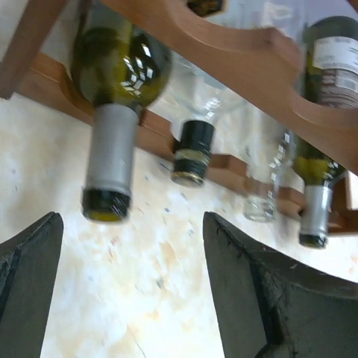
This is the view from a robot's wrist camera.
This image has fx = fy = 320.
<question>What is the depth gap between the gripper fingertips and the green labelled bottle seen at (x=326, y=71), along the approach direction only?
a) 0.450 metres
b) 0.268 metres</question>
<answer>b</answer>
<question>Which way must you shift to be aligned with the green labelled bottle seen at (x=326, y=71): left or right?
a) left
b) right</question>
<answer>b</answer>
